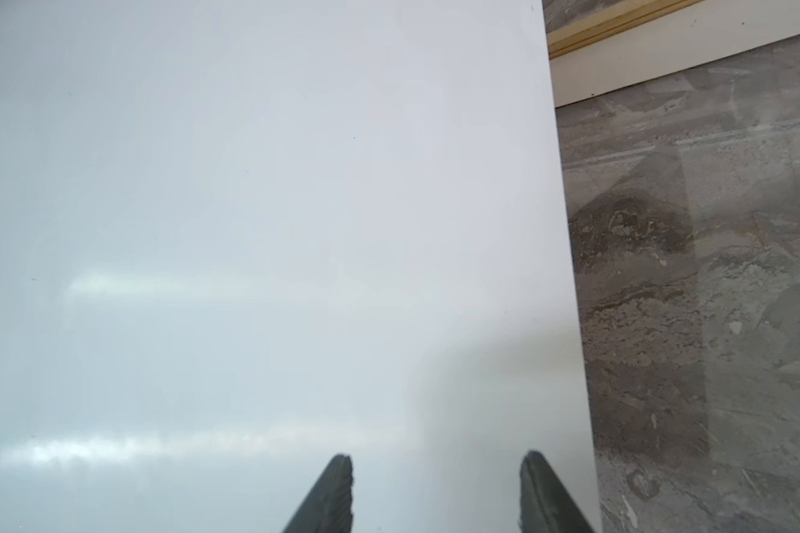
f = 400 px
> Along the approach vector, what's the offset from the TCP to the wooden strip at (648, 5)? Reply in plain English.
The wooden strip at (648, 5) lies ahead of the gripper tips, along the gripper axis, by 27.2 cm.
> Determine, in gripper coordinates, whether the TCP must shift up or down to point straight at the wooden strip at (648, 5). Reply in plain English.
In gripper coordinates, pointing straight at the wooden strip at (648, 5) requires the gripper to move up.
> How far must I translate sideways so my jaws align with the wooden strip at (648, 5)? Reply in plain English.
Laterally, the wooden strip at (648, 5) lies away from the gripper tips by 16.1 cm right.
